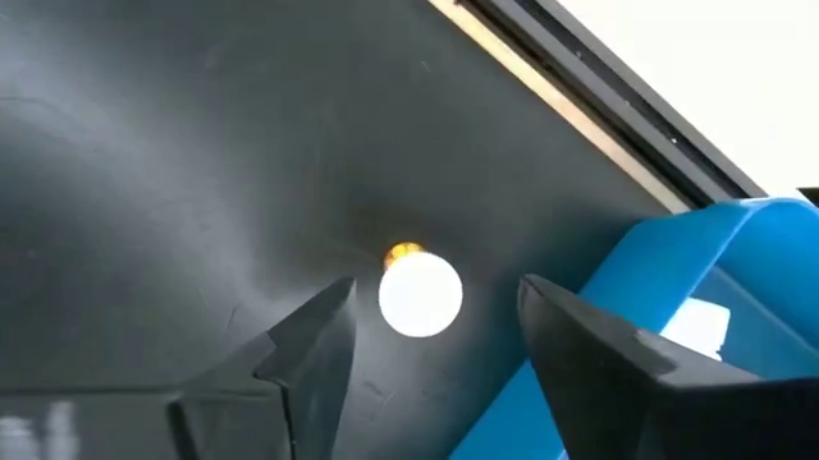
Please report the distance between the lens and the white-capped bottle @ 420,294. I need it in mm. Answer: 136 mm
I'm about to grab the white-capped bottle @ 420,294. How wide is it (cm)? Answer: 2.7 cm
